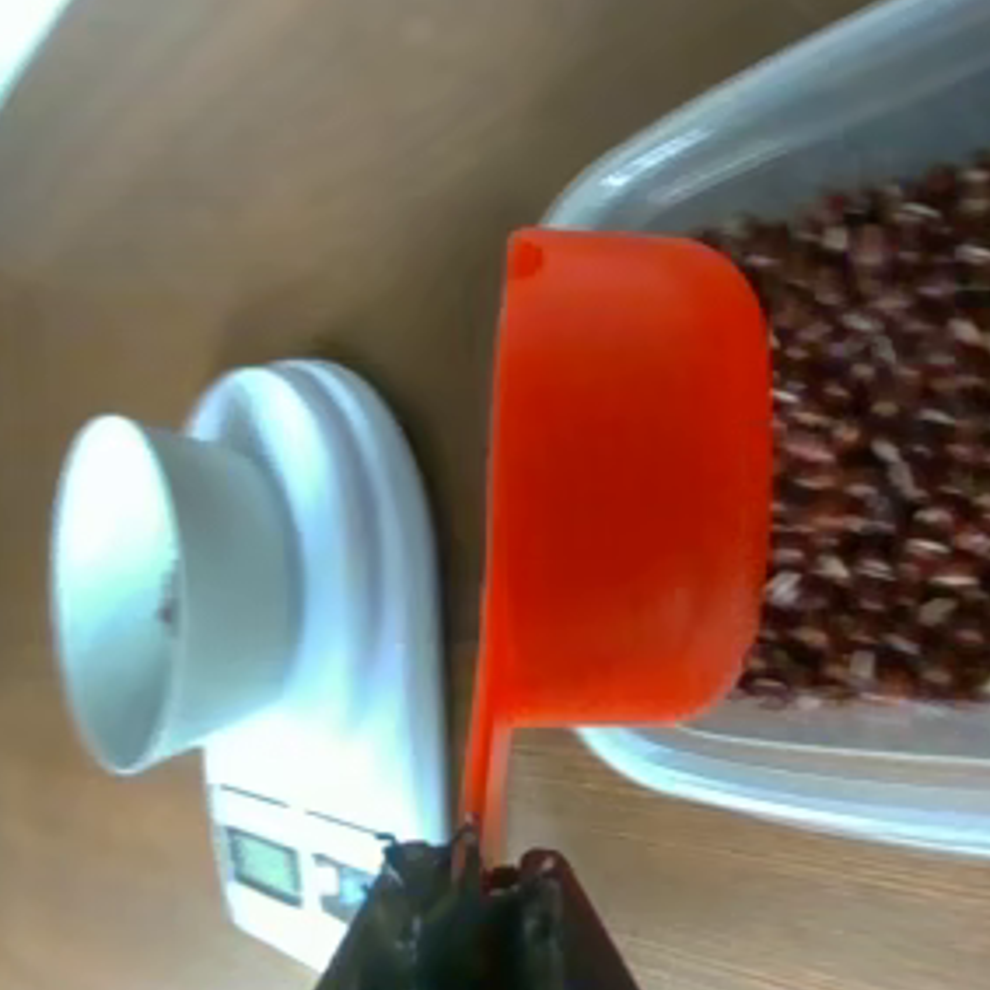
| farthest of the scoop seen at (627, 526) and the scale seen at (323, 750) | the scale |
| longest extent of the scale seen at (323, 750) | 9 inches |
